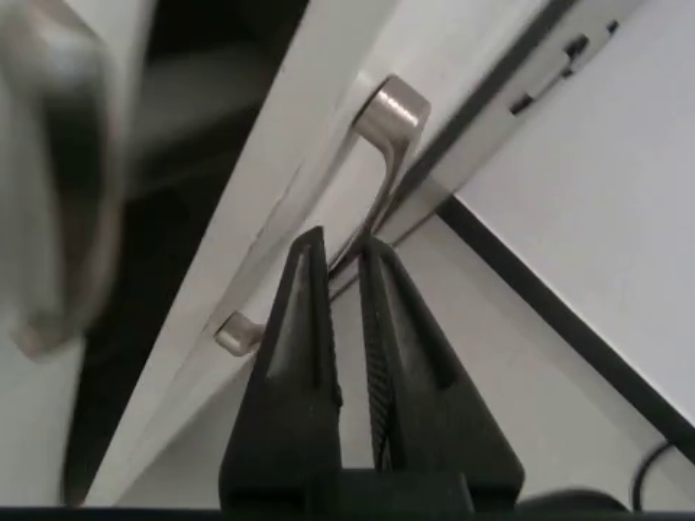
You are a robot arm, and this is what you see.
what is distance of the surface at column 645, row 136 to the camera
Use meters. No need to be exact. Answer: 1.1 m
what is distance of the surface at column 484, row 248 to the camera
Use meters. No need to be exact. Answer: 1.4 m
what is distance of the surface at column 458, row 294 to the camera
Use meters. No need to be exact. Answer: 1.3 m
